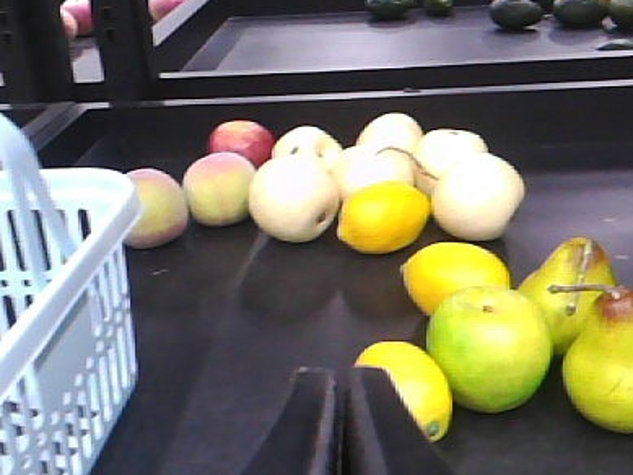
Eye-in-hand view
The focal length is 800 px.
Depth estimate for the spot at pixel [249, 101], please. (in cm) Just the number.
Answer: 97.5
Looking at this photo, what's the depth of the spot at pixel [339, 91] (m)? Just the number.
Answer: 1.063
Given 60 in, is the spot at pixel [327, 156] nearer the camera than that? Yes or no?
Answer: yes
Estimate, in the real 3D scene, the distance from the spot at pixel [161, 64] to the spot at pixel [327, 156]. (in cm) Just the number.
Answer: 55.1
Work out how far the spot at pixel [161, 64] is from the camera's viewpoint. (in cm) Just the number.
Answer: 128.6
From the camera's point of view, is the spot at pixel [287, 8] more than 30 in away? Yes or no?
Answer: yes
